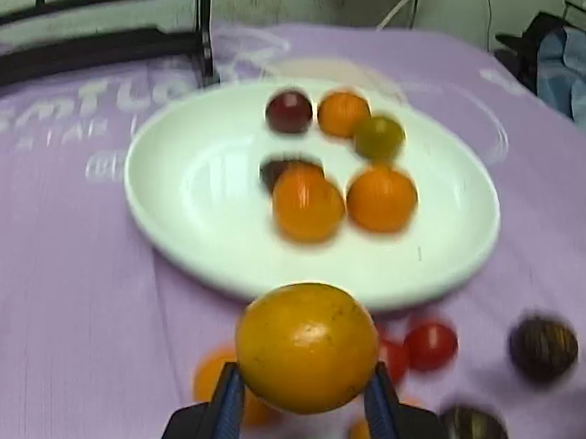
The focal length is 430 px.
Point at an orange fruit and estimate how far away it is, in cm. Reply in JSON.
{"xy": [308, 348], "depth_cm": 9.9}
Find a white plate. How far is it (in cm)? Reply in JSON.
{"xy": [199, 199], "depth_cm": 27.9}
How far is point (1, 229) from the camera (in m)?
0.240
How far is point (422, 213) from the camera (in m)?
0.297
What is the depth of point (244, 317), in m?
0.111
